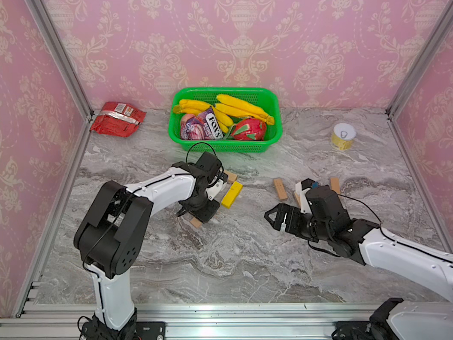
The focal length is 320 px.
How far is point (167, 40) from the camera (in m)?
1.028
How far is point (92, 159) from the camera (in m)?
1.093
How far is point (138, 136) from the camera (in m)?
1.163
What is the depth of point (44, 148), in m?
0.987
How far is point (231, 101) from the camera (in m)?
1.128
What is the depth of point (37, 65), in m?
0.945
